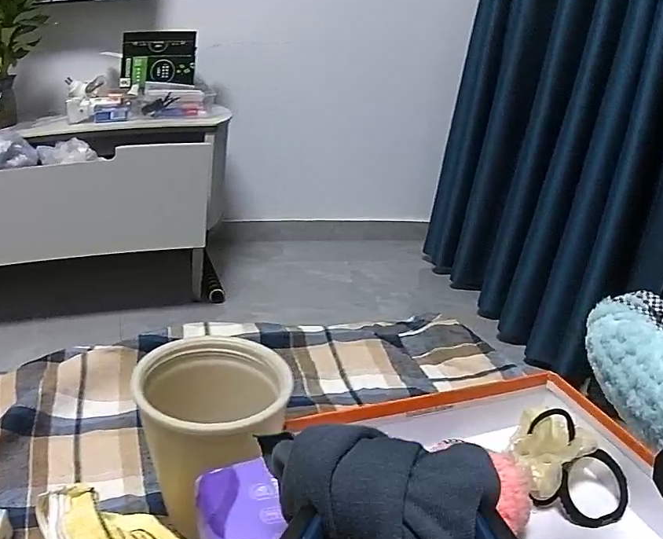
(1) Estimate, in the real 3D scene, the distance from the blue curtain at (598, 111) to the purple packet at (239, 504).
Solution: ~46.6 inches.
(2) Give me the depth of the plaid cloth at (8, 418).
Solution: ~14.9 inches.
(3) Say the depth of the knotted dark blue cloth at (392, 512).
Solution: ~5.0 inches.
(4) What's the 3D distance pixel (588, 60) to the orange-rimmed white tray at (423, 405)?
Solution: ~40.2 inches.
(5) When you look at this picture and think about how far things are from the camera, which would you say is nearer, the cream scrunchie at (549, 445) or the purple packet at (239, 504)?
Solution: The purple packet.
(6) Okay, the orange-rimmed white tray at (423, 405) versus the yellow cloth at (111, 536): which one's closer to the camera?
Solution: The yellow cloth.
